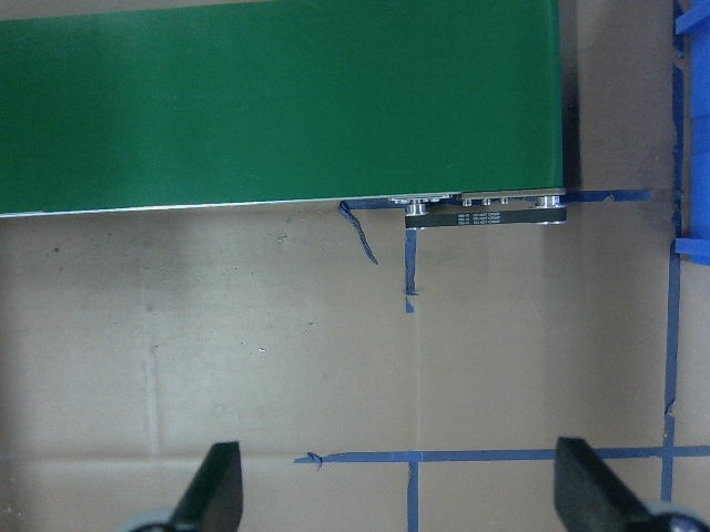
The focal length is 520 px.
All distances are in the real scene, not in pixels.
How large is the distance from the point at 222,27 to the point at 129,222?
0.197 meters

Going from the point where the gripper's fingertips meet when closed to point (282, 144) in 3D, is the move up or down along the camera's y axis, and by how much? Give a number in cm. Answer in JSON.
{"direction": "up", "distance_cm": 15.1}

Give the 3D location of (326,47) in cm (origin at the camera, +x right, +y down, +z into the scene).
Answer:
(-2.3, -16.5, 38.9)

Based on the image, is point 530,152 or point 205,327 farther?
point 205,327

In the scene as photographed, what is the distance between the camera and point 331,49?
0.389 m

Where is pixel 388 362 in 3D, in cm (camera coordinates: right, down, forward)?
(2.9, 9.0, 48.1)

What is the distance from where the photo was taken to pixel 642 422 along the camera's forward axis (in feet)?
1.574

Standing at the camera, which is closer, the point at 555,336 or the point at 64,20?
the point at 64,20

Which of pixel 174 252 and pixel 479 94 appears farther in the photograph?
pixel 174 252

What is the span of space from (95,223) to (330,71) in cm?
26.0

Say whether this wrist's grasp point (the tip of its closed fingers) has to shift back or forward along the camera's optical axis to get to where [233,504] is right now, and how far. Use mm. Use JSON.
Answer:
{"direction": "back", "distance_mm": 22}

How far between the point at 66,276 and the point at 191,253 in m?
0.121

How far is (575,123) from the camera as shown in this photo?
1.496 feet

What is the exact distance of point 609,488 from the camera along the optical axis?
11.6 centimetres

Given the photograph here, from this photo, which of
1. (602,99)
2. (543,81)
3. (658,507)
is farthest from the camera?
(658,507)

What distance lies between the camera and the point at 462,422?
484 mm

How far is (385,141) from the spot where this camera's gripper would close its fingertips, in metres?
0.278

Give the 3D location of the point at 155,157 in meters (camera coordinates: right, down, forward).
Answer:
(-0.156, -0.084, 0.400)

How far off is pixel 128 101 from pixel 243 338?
22.4cm

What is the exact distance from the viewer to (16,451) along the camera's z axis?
50.0 centimetres

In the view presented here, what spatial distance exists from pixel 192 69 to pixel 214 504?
1.163ft

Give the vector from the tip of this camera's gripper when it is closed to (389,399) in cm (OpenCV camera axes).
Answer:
(1.9, 6.8, 32.4)

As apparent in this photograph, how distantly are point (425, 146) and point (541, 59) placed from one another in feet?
0.351

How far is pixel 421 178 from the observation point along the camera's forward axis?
39.3 centimetres

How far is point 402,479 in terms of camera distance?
0.491 metres

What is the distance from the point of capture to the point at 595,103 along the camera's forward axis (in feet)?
1.489

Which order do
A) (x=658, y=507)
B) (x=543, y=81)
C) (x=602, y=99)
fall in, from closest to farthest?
1. (x=543, y=81)
2. (x=602, y=99)
3. (x=658, y=507)
